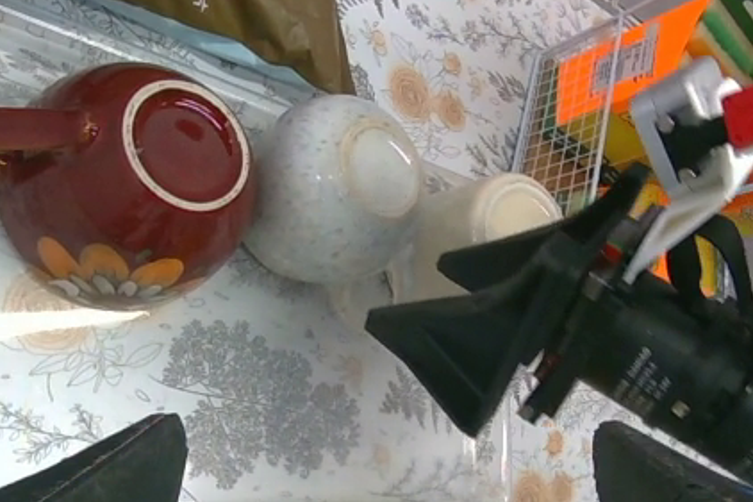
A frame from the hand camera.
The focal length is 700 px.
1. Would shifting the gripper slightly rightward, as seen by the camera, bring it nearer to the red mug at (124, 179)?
no
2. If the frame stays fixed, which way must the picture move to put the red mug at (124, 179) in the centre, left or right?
right
